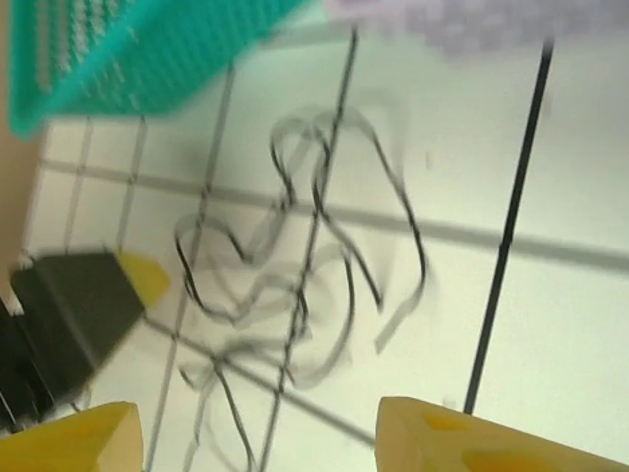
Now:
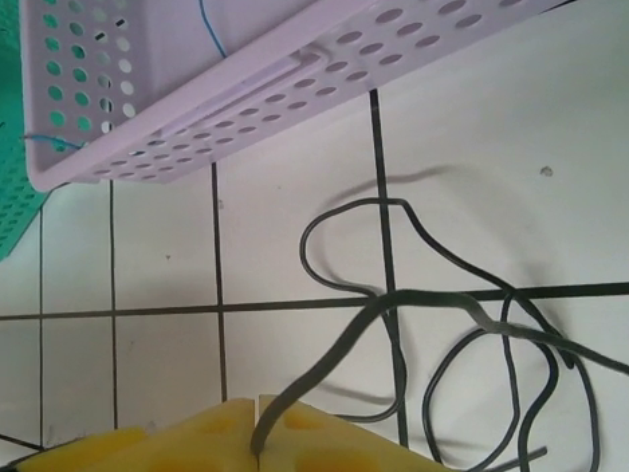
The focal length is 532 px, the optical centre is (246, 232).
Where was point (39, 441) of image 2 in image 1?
[173, 329]
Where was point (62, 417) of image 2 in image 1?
[211, 312]
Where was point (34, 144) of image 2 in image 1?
out of view
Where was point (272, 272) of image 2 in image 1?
[625, 217]
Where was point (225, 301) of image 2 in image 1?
[519, 236]
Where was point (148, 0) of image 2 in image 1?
out of view
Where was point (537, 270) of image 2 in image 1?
out of view
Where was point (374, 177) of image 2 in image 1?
out of view
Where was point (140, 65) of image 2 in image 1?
out of view
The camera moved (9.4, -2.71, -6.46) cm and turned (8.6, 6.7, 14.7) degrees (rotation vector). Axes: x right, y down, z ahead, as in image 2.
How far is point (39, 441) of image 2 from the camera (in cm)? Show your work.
Match in image 1: (173, 329)
Lens distortion: small
Corrected for the turn = (173, 329) rotated by (-8.6, -6.7, -14.7) degrees = (144, 442)
Disparity in x = 144 - 39 = 105 px
Pixels from centre = 144 - 246 = -102 px
Depth = (focal length · move right - pixels from centre · move ahead) / disparity = (532 · 9.4 - (-102) · (-6.46)) / 105 = (5000.8 - 658.92) / 105 = 4341.88 / 105 = 41.4 cm
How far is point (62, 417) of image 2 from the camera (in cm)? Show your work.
Match in image 1: (211, 312)
Lens distortion: small
Corrected for the turn = (211, 312) rotated by (-8.6, -6.7, -14.7) degrees = (179, 412)
Disparity in x = 179 - 62 = 117 px
Pixels from centre = 179 - 246 = -67 px
Depth = (focal length · move right - pixels from centre · move ahead) / disparity = (532 · 9.4 - (-67) · (-6.46)) / 117 = (5000.8 - 432.82) / 117 = 4567.98 / 117 = 39.0 cm
